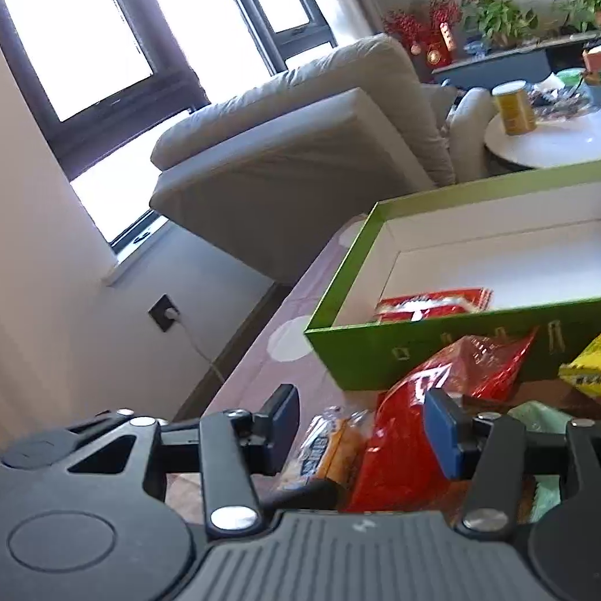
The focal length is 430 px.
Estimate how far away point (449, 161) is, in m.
0.800
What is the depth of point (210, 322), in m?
1.290
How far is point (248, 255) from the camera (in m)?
0.980
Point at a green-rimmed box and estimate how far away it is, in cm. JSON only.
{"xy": [575, 251], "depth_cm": 36.3}
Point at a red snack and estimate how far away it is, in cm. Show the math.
Position in the image: (424, 305)
Opposite edges: (374, 312), (491, 297)
Size in the image = √((491 - 374)² + (312 - 297)²) = 118 px
Physical size ≈ 10.0 cm
Depth = focal length · physical size / size in the image = 430 · 10.0 / 118 = 36.4 cm
